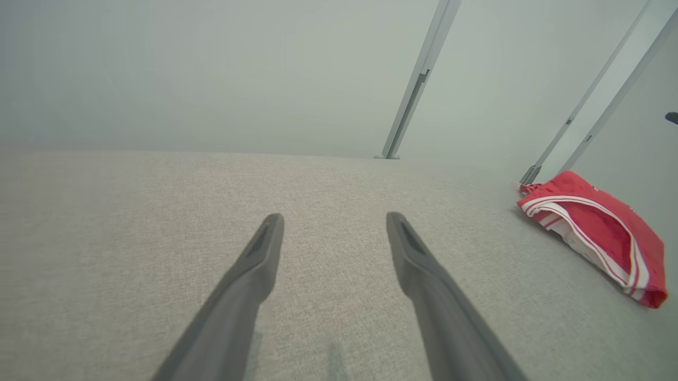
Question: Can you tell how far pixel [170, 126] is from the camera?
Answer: 509 millimeters

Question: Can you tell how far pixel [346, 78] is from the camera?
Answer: 613 millimeters

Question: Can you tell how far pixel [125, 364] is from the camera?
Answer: 117 millimeters

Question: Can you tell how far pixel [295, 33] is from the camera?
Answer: 508 millimeters

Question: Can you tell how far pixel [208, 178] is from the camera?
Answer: 260 millimeters

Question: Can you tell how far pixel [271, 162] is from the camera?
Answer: 323 millimeters

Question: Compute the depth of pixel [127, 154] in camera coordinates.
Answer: 269 millimeters

